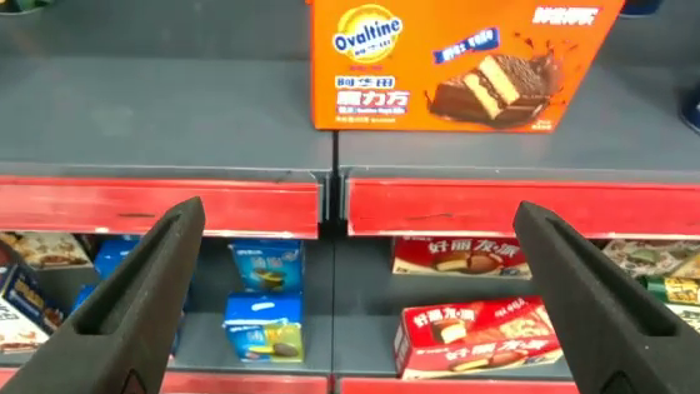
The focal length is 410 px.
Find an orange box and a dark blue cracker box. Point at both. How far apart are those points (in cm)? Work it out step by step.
Orange box: pixel (439, 64), depth ≈ 24.8 cm
Dark blue cracker box: pixel (264, 314), depth ≈ 50.1 cm
Offset in the image plane ≈ 25.7 cm
Depth offset = 50.1 - 24.8 = 25.3 cm
Total distance = √(offset in the image plane² + depth offset²) = √(25.7² + 25.3²) = 36.1 cm
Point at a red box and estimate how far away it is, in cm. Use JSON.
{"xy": [458, 338], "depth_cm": 49.9}
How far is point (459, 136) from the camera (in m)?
0.284
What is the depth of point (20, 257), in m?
0.652
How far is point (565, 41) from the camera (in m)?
0.233
